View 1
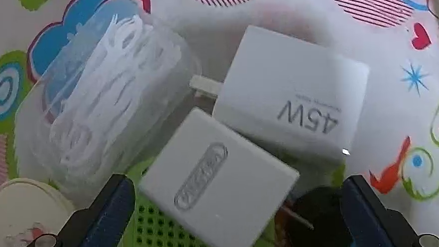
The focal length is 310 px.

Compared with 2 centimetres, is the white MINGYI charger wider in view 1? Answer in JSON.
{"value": true}

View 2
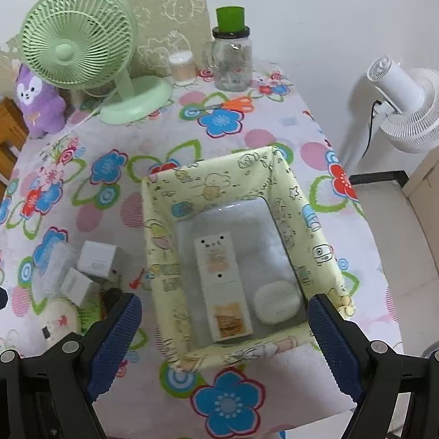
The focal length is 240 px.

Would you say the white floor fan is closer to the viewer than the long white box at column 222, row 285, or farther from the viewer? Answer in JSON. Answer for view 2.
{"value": "farther"}

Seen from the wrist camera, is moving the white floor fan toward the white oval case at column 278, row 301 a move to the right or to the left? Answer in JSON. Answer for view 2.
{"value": "left"}

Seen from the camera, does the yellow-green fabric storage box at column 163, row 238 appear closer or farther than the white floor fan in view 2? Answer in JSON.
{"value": "closer"}

